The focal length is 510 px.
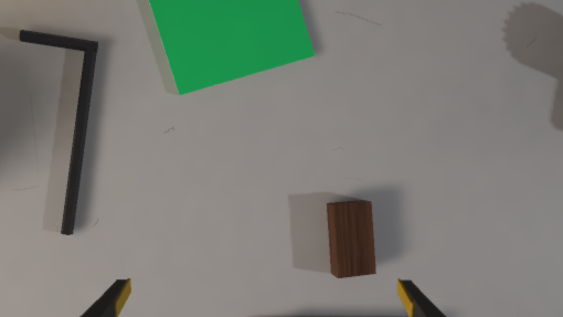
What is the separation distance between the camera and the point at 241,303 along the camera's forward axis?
0.234 meters

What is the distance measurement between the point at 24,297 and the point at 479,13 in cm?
25.1

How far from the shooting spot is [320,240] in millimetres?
242

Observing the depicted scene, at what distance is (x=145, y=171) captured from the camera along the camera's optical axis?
0.734 ft

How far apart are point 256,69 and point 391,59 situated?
0.223ft

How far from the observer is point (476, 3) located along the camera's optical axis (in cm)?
26.1

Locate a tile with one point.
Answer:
(223,13)

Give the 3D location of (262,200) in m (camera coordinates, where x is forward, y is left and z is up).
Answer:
(0.236, 0.009, -0.019)

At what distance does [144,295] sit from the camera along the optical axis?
8.81 inches

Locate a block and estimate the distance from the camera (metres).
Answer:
[351, 239], 0.236 metres

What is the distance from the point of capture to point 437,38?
0.840 feet

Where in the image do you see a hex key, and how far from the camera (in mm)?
(81, 114), 213 mm

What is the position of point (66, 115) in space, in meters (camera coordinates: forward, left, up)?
(0.216, 0.091, 0.018)

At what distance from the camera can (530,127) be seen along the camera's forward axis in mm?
269

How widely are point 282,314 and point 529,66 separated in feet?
0.586

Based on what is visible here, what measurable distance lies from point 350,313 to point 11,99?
0.587ft

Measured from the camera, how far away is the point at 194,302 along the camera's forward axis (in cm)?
22.9
